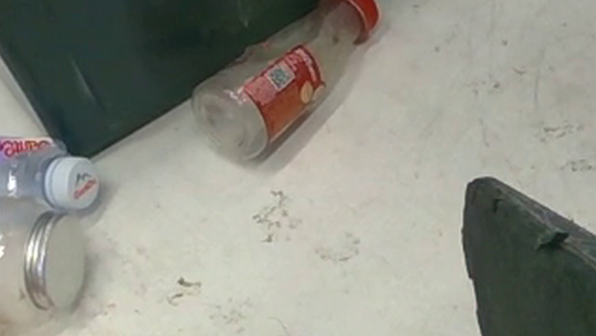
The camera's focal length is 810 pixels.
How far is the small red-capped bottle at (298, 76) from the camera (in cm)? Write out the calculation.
Actual span ≈ 5.0 cm
Endpoints: (266, 40), (319, 98)
Span in pixels = √((319 - 266)² + (98 - 40)²) = 79 px
Depth = focal length × actual span / span in pixels = 810 × 5.0 / 79 = 51.3 cm
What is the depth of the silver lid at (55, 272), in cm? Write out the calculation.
Actual span ≈ 5.1 cm
Endpoints: (55, 214), (55, 310)
Span in pixels = 310 - 214 = 96 px
Depth = focal length × actual span / span in pixels = 810 × 5.1 / 96 = 43.0 cm
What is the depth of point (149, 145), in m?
0.551
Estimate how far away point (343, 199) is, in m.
0.490
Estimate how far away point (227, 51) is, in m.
0.563
